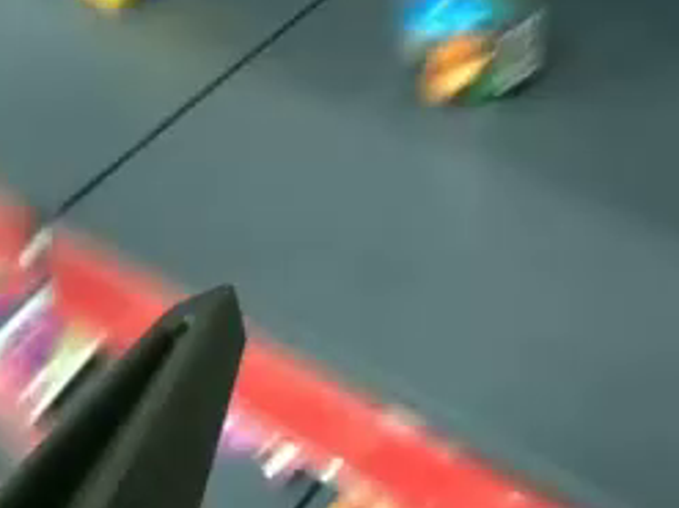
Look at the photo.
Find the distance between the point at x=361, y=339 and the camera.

Roughly 37.3 cm.

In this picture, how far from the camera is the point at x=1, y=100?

Roughly 51.6 cm.

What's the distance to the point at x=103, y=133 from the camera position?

Roughly 48.5 cm.

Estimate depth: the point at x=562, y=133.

Roughly 44.3 cm.

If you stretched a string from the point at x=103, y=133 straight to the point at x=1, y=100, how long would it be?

Roughly 6.7 cm.

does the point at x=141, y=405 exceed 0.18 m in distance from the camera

Nope.

